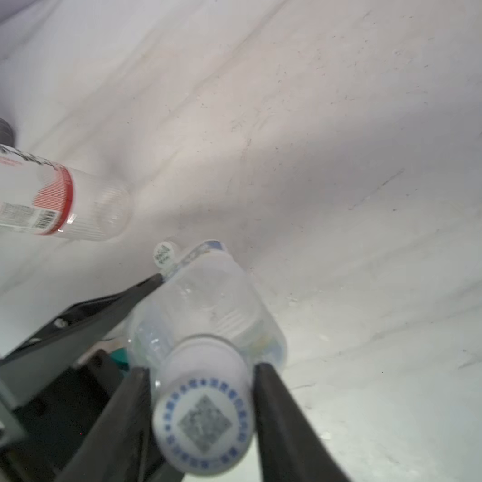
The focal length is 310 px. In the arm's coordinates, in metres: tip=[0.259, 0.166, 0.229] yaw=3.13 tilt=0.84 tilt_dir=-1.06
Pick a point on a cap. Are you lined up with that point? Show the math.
Cap: at (203, 412)
Where the gripper would land if lowered vertically: (200, 381)
Gap right in the image ~ 0.009 m
Gap up in the image ~ -0.003 m
Image right, in the arm's axes = (cos(yaw), sin(yaw)) = (cos(3.13), sin(3.13)) = (-1.000, 0.012)
Image up, in the arm's axes = (-sin(yaw), cos(yaw)) = (-0.012, -1.000)
Move = gap right * image right + gap up * image up = 0.009 * (-1.000, 0.012) + (-0.003) * (-0.012, -1.000) = (-0.009, 0.003) m
New position = tip + move = (0.259, 0.166) + (-0.009, 0.003) = (0.250, 0.169) m
Distance to move = sqrt((-0.009)**2 + 0.003**2) = 0.009 m
Lined up (within 0.02 m)? 0.009 < 0.02, so yes
